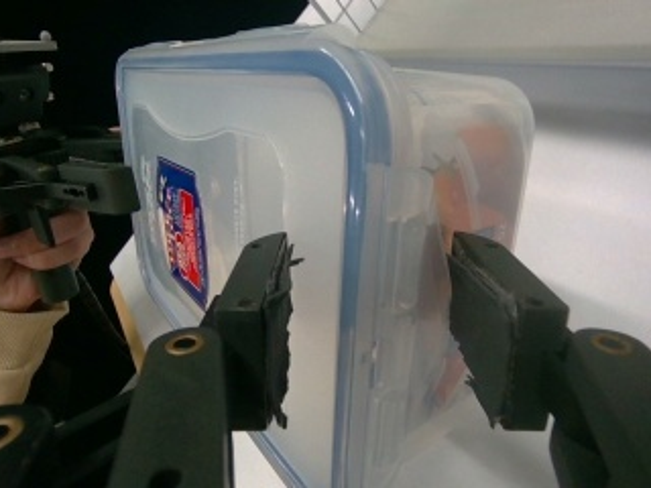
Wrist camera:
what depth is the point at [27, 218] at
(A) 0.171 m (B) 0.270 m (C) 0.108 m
B

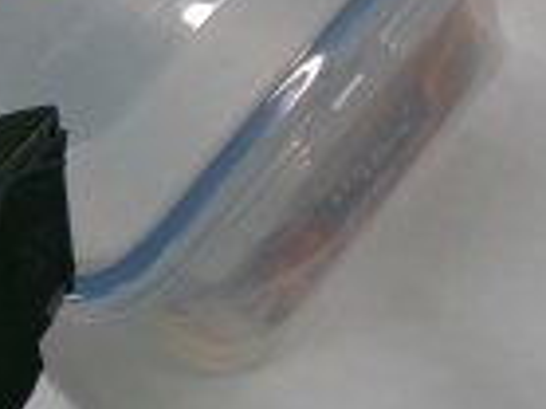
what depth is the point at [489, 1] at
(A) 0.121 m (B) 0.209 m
B

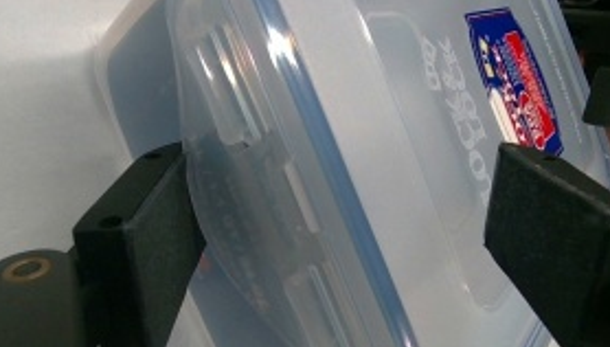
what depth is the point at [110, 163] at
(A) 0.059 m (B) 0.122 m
B

